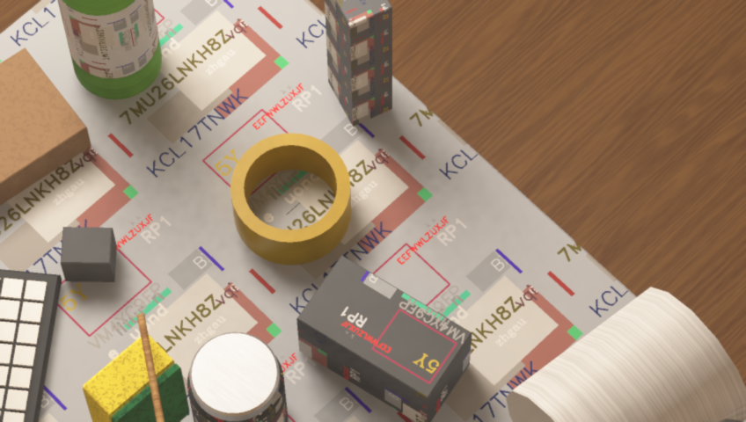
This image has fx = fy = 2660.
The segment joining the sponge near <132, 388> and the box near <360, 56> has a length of 0.47 m.
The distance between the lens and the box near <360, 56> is 2.13 m.
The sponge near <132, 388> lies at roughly 1.75 m from the camera.
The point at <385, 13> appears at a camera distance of 2.09 m.
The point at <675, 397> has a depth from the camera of 1.68 m.
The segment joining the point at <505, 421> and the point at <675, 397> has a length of 0.47 m.
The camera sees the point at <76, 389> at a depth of 2.15 m.
